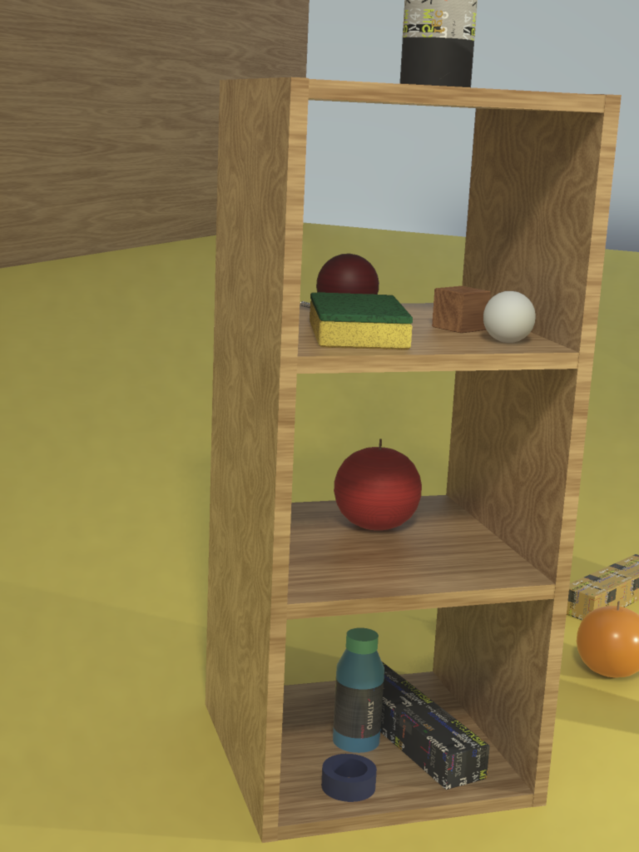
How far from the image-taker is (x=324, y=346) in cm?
94.3

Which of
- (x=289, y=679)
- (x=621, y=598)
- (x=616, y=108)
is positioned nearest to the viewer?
(x=616, y=108)

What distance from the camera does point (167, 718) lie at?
1.20 m

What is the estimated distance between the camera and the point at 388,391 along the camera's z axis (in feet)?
8.70

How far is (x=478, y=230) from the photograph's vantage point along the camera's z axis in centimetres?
115.3

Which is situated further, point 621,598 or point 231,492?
point 621,598

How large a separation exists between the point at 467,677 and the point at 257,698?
28.8 cm

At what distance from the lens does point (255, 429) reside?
0.99 m

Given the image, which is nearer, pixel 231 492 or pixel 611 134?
pixel 611 134

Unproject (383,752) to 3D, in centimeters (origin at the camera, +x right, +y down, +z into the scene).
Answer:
(6.1, 30.8, 113.3)

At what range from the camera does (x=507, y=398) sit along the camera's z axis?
1104 mm

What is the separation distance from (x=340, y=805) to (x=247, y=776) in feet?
0.28

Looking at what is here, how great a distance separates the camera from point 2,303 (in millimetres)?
3533

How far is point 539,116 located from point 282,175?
27.2 cm

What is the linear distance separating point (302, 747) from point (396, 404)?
1.45 meters

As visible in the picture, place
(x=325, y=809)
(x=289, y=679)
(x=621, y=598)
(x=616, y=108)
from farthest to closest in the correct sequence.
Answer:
(x=621, y=598) → (x=289, y=679) → (x=325, y=809) → (x=616, y=108)

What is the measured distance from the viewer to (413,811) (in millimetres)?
1044

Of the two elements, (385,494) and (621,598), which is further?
(621,598)

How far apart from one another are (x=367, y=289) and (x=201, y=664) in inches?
19.50

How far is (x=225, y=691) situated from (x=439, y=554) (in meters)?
0.24

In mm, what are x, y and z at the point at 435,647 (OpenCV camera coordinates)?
(125, 239, 1293)

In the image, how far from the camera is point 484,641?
3.835 ft

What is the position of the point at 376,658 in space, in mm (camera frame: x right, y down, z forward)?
(53, 217, 1121)
